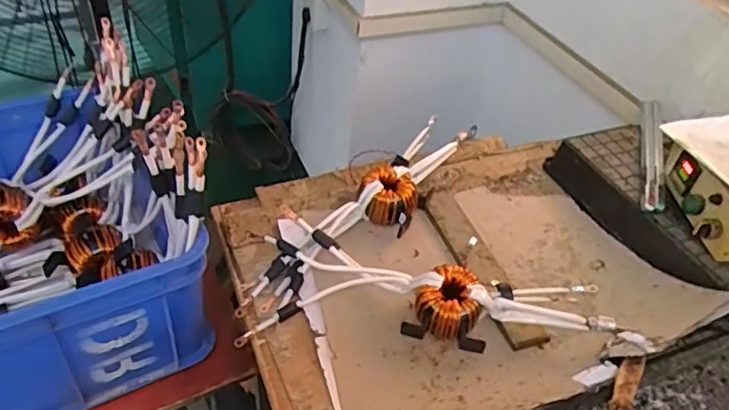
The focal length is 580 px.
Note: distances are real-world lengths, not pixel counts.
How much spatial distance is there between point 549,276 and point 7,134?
2.636ft

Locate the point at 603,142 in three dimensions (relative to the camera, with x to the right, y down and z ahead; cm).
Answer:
(39.9, -10.3, 100.1)

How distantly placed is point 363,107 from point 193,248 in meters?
1.130

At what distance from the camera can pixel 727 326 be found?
0.758 m

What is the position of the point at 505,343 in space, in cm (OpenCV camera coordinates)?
(17.8, 17.6, 74.0)

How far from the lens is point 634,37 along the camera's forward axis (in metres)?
1.175

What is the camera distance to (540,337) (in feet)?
2.429

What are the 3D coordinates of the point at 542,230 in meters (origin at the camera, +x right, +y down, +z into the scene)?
(0.271, 0.041, 0.903)

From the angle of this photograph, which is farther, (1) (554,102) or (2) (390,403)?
(1) (554,102)

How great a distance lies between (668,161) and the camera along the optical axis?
2.955 ft

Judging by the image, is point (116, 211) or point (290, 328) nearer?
point (290, 328)

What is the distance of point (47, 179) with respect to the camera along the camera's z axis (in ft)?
2.683

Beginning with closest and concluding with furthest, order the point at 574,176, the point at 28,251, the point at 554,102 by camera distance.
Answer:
1. the point at 28,251
2. the point at 574,176
3. the point at 554,102

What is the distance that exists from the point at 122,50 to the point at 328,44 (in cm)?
86.4

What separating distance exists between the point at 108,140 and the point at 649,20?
3.222 ft

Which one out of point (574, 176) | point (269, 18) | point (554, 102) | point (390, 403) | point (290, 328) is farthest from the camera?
point (554, 102)

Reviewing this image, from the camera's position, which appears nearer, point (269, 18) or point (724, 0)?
point (724, 0)

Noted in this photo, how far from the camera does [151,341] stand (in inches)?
27.90

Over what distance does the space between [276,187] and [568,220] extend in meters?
0.463

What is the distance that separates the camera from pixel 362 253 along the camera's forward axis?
85.8 cm

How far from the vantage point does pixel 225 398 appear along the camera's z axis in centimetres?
139.9

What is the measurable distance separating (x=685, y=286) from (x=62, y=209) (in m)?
0.866

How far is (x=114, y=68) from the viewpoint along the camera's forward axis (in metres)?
0.824
